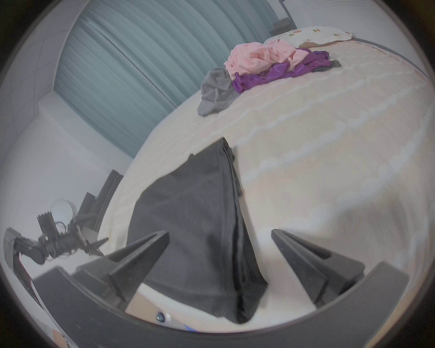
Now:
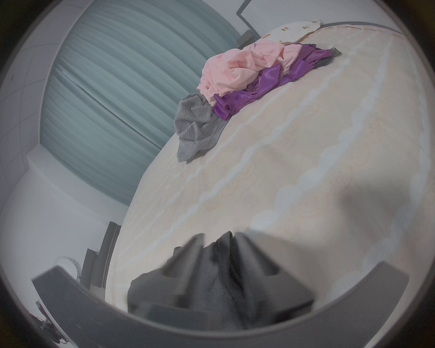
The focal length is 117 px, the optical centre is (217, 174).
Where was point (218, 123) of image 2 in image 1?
[233, 93]
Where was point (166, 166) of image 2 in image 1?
[182, 119]
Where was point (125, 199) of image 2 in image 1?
[129, 150]
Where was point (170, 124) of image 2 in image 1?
[189, 85]
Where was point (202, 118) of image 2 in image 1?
[222, 87]
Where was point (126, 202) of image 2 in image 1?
[130, 153]
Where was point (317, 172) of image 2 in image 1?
[272, 123]
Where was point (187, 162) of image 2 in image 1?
[204, 116]
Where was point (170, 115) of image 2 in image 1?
[190, 77]
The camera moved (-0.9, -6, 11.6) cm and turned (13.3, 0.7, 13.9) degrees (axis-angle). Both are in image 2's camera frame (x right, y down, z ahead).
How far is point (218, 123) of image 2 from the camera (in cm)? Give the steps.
Match in image 1: (233, 93)
Lens distortion: too large to triangulate
Depth: about 26.4 cm
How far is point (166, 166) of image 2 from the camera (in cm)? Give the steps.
Match in image 1: (182, 119)
Lens distortion: small
Corrected for the turn = (182, 119) rotated by (-13.3, -0.7, -13.9) degrees = (175, 158)
Disparity in x = 175 - 166 = 9 px, too small to triangulate
Depth: about 49.4 cm
